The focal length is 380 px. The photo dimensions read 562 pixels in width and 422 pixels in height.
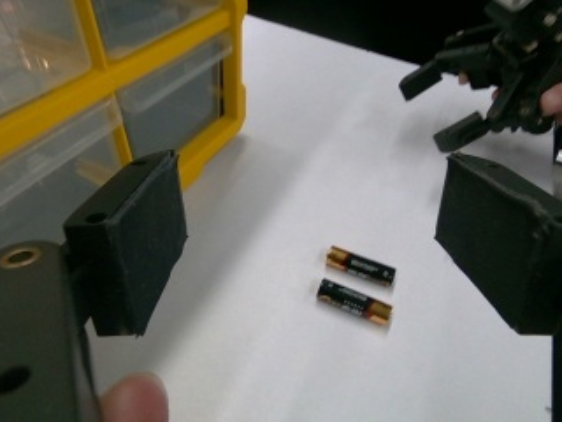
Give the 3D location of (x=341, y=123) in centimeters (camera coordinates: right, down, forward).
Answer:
(6.6, -9.4, 40.8)

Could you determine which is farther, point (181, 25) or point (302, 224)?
point (302, 224)

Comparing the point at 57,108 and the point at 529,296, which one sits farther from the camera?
the point at 57,108

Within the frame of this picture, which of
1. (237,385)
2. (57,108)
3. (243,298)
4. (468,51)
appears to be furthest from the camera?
(468,51)

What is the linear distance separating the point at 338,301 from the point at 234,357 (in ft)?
0.24

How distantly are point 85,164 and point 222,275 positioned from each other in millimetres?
111

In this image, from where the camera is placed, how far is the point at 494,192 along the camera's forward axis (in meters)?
0.09

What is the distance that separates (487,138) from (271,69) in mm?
269

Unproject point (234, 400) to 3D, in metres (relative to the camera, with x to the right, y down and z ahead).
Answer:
(-0.025, 0.103, 0.207)

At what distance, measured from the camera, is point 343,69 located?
1.649ft

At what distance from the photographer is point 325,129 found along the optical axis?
0.40 metres

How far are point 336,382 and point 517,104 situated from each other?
25.4 cm

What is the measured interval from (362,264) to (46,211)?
201 millimetres

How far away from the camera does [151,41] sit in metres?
0.24

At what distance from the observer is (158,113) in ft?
0.89

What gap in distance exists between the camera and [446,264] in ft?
0.94

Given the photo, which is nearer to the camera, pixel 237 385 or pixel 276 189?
pixel 237 385

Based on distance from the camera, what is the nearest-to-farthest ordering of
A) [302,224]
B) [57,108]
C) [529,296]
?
[529,296] < [57,108] < [302,224]

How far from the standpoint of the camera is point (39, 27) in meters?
0.17

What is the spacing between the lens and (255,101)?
42.4cm

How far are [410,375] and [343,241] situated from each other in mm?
104

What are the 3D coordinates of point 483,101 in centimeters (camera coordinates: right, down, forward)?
(25.9, -14.0, 47.7)

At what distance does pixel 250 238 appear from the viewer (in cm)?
28.7
